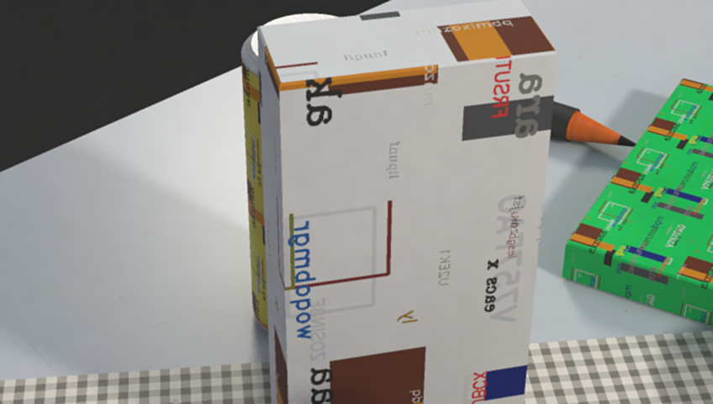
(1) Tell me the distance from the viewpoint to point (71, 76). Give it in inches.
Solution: That's 79.3 inches.
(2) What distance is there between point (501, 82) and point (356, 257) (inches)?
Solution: roughly 3.1 inches
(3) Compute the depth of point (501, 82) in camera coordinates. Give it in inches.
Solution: Roughly 18.6 inches.
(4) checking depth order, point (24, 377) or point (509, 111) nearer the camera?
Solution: The closer one is point (509, 111).
